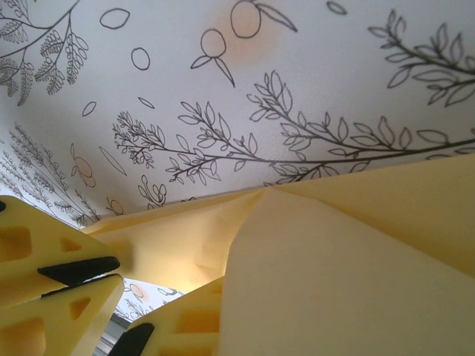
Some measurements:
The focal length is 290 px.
wrist-cam TCP alignment to the paper near (356,259)	Right 2.0 cm, then up 3.6 cm.
the paper near (356,259) depth value	5.2 cm.
